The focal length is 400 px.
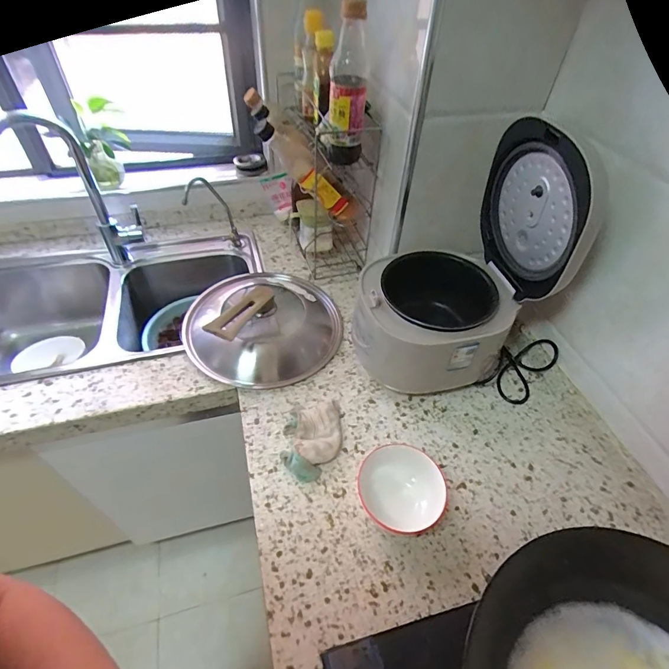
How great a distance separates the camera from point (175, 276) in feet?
3.427

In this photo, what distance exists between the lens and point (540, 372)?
2.575ft

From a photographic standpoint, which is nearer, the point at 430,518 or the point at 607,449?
the point at 430,518

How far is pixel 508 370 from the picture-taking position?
0.803 m

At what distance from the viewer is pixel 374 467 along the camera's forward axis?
24.62 inches

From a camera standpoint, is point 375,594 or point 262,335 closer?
point 375,594

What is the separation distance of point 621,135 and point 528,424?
47.2 cm

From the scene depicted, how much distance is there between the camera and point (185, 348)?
2.635 feet

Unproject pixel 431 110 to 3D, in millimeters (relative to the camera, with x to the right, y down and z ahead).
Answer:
(161, -372, 663)

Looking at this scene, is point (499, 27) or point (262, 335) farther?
point (262, 335)

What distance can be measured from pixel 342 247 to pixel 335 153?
0.273m

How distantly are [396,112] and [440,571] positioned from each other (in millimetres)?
724

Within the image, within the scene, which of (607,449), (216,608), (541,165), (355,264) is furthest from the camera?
(216,608)

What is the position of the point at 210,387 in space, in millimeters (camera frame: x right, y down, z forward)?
(-232, 100, 747)

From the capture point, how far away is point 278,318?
2.744 feet

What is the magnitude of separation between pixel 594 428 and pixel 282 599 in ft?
1.873

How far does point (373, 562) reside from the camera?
22.09 inches

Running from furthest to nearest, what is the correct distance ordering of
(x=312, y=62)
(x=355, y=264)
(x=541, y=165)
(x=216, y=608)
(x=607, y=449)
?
(x=216, y=608) > (x=355, y=264) > (x=312, y=62) > (x=607, y=449) > (x=541, y=165)

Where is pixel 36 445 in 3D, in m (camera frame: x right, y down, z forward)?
(-0.533, 0.199, 0.716)

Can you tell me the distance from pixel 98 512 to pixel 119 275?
0.631 metres

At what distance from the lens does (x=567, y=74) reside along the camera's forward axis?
65.1cm

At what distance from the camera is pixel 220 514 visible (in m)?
1.184

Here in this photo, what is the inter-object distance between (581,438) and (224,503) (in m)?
0.937
